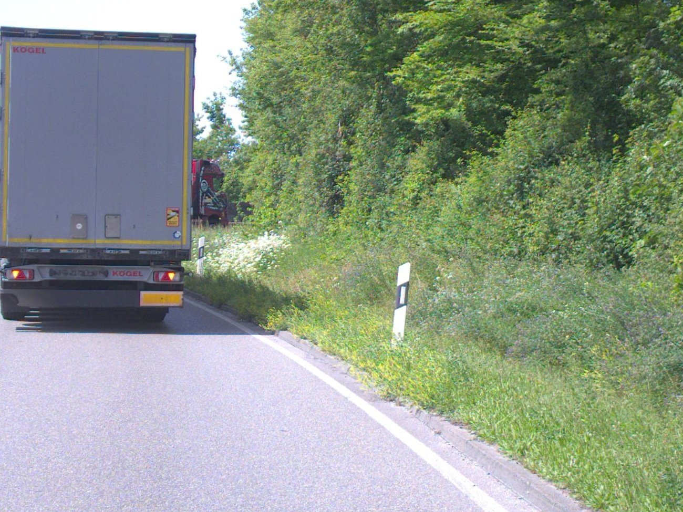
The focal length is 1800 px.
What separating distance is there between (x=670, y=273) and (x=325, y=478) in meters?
9.26

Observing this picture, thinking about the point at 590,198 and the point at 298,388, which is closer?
the point at 298,388

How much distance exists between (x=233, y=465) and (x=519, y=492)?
6.61 feet

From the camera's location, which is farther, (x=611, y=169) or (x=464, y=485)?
(x=611, y=169)

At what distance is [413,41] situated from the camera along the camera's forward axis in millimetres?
42085

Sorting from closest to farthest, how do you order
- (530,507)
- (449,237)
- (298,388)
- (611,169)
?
(530,507)
(298,388)
(611,169)
(449,237)

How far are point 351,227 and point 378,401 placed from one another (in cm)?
2652

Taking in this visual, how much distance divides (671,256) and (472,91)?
13.8m

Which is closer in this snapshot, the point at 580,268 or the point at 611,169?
the point at 580,268

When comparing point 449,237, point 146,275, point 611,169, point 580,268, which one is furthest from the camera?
point 449,237

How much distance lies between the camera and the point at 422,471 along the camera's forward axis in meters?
11.3

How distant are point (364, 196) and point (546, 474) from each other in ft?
101

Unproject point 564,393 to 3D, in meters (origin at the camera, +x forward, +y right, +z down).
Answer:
(14.80, 1.82, 1.12)

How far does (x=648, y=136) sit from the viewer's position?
22.3 m

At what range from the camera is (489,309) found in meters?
22.1

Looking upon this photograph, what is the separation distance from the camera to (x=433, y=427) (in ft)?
44.7

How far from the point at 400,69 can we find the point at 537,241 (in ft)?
39.0

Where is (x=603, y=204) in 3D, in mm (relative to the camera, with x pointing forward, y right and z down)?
(23982, 3471, -681)

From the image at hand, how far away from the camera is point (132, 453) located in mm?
11767

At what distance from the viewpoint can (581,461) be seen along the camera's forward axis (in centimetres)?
1047

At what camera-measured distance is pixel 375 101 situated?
42968 mm

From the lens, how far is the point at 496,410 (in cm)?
1339

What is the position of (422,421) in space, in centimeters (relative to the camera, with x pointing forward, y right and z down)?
(1420, 63, 129)
